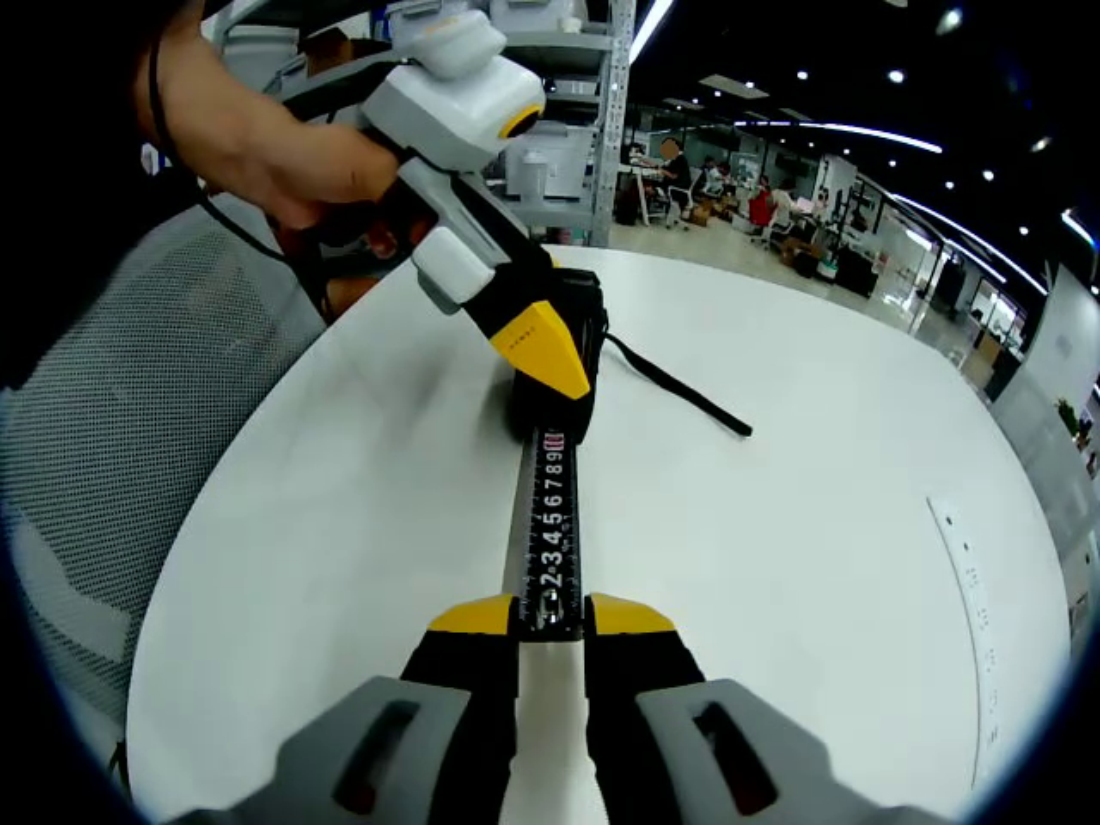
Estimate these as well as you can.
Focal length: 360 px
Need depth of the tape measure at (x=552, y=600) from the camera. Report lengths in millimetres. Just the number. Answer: 115
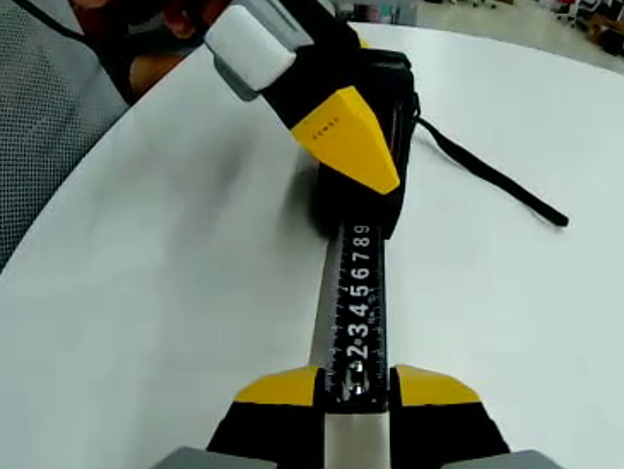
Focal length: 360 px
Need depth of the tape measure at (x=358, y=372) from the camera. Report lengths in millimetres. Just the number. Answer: 116
